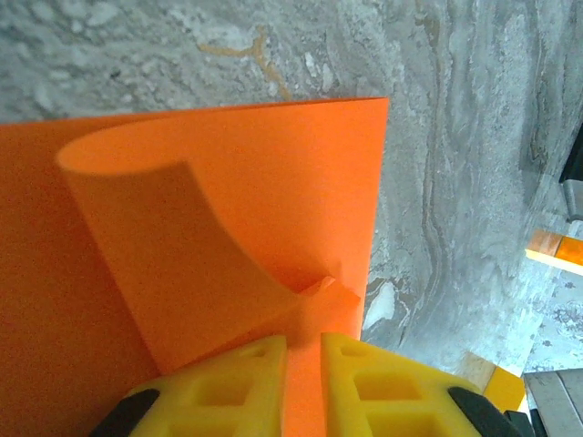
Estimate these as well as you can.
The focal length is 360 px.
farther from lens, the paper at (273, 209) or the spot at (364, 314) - The spot at (364, 314)
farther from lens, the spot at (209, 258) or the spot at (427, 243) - The spot at (427, 243)
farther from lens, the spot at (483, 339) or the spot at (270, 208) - The spot at (483, 339)
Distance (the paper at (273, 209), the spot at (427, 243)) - 8.9 centimeters
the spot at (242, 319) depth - 8.0 centimeters
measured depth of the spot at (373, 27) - 8.3 centimeters
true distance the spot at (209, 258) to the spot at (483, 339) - 28.4 centimeters
